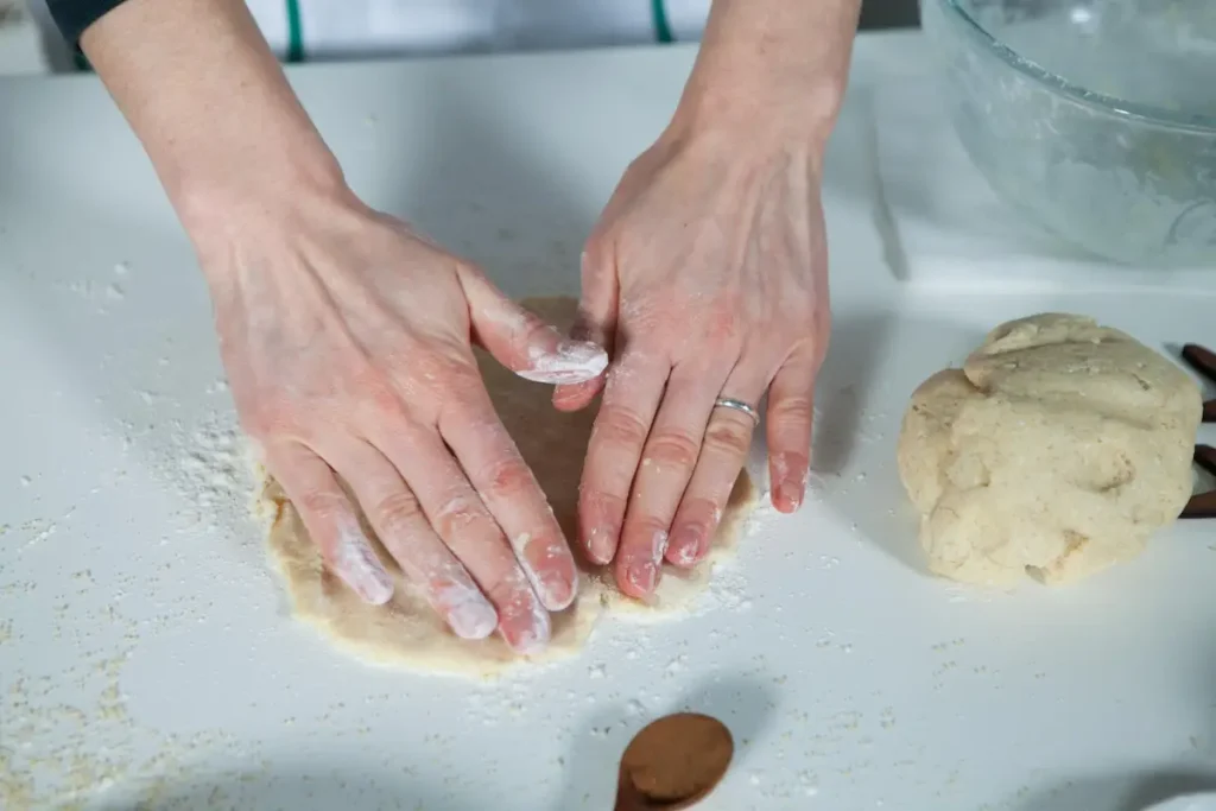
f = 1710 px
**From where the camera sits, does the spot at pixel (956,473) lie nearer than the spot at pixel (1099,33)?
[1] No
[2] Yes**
2

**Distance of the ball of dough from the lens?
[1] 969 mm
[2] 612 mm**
2

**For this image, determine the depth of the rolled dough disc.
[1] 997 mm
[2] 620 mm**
2

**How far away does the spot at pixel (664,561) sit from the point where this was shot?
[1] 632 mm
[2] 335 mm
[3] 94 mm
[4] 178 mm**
1

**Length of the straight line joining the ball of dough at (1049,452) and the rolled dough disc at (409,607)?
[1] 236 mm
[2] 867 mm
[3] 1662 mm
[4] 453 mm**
1

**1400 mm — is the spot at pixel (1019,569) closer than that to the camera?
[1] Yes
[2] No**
1

